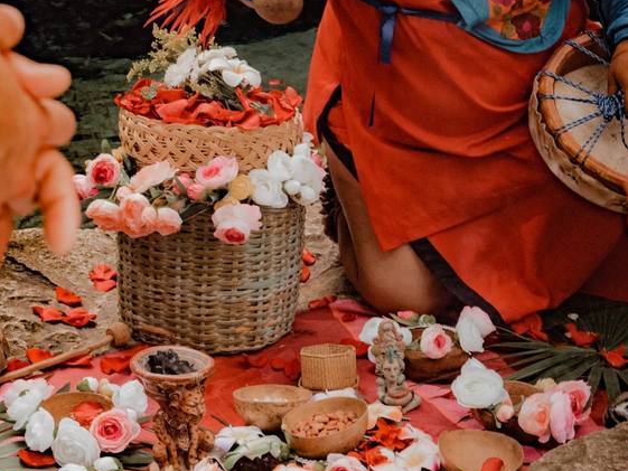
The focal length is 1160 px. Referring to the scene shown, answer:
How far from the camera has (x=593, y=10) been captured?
3240mm

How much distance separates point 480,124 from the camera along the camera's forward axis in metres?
3.12

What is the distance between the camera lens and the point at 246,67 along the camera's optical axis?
2989mm

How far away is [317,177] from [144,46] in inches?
119

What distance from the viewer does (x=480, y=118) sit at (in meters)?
3.11

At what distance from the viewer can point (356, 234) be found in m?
3.27

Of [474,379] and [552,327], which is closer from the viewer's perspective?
[474,379]

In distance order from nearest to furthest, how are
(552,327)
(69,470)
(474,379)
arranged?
(69,470) → (474,379) → (552,327)

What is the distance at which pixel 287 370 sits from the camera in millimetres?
2940

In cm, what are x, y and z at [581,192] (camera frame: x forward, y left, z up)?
(290, -67, 11)

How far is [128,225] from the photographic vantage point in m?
2.79

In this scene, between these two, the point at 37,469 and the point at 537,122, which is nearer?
the point at 37,469

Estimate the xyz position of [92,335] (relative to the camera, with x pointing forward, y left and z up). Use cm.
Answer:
(318, 61, -27)

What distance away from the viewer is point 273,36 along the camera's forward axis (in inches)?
244

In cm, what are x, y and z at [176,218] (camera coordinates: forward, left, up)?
(278, 33, 4)

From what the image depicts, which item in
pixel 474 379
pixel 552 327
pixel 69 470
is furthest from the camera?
pixel 552 327

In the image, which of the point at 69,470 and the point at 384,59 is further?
the point at 384,59

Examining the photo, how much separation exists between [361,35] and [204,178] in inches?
26.1

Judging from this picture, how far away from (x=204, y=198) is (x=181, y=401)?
617 mm

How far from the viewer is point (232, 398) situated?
2.83 metres

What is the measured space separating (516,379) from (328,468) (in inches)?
26.6

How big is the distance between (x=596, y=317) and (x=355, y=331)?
0.67m

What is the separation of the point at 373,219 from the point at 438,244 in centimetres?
19
